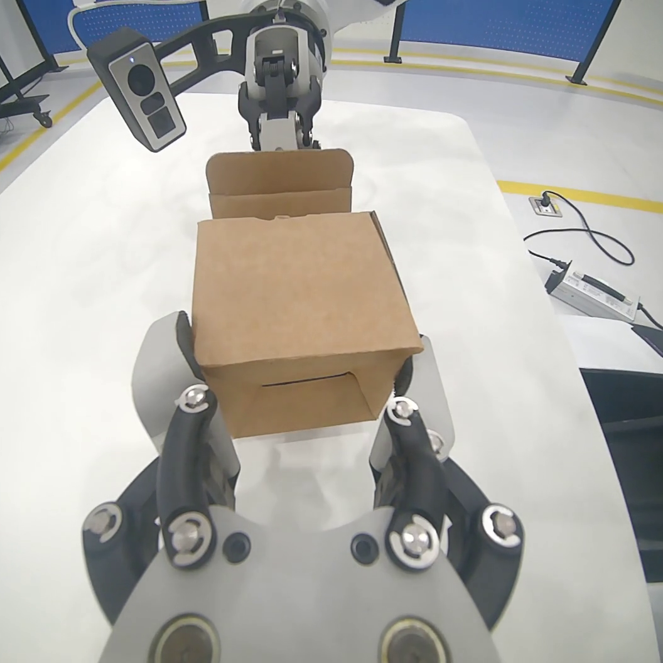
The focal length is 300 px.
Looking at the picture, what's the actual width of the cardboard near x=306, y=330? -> 8cm.
